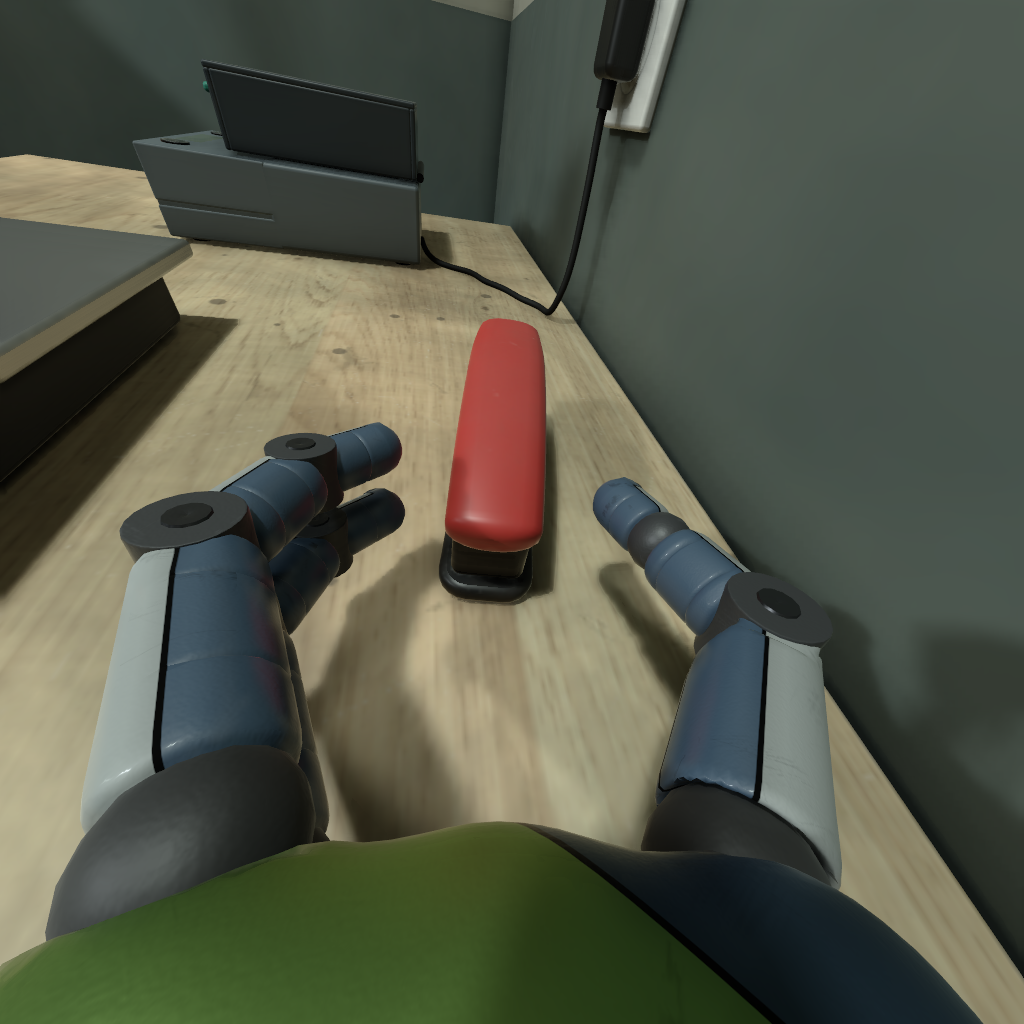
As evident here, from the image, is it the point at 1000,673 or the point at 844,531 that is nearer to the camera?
the point at 1000,673

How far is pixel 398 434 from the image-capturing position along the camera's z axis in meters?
0.213

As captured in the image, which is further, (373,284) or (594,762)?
(373,284)

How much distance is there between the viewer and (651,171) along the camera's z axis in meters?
0.257

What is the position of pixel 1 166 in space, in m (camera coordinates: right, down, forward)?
(-0.635, -0.430, 0.469)

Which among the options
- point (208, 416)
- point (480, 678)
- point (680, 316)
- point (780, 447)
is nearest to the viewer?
point (480, 678)

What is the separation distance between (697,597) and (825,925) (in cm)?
6.0

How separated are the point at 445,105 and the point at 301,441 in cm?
99.5

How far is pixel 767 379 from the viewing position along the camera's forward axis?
171 mm

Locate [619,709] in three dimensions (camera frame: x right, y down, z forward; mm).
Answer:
(36, 67, 127)

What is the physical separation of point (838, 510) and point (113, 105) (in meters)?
1.214

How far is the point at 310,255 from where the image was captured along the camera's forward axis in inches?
15.93

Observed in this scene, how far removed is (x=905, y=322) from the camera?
121 millimetres

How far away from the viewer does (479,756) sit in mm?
112

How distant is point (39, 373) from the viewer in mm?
161

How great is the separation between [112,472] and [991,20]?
1.090ft

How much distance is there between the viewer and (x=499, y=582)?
0.145m

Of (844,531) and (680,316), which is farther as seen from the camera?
(680,316)

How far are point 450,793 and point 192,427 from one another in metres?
0.209

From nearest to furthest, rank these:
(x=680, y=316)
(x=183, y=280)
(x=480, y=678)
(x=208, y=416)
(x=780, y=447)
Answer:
(x=480, y=678) → (x=780, y=447) → (x=208, y=416) → (x=680, y=316) → (x=183, y=280)

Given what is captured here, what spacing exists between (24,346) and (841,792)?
324 millimetres

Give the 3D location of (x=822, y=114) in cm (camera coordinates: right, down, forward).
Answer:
(12.0, -15.4, 14.6)

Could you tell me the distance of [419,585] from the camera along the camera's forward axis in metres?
0.148
